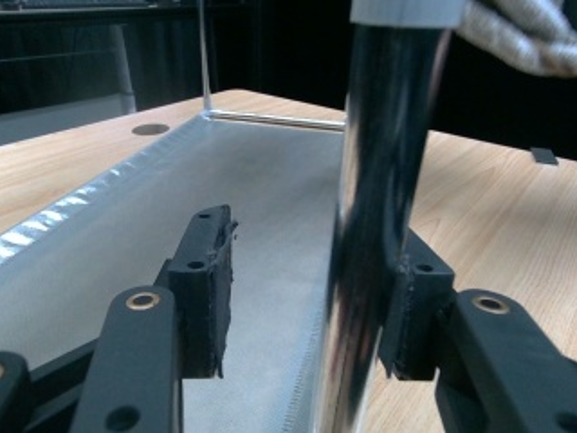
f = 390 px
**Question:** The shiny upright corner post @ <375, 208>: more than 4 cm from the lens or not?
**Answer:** Yes

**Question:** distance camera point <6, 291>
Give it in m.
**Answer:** 0.236

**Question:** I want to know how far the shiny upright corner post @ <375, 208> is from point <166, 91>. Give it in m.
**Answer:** 2.323

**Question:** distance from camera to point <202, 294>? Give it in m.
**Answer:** 0.076

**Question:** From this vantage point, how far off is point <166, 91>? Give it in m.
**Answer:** 2.165

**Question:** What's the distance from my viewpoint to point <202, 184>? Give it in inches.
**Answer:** 14.9

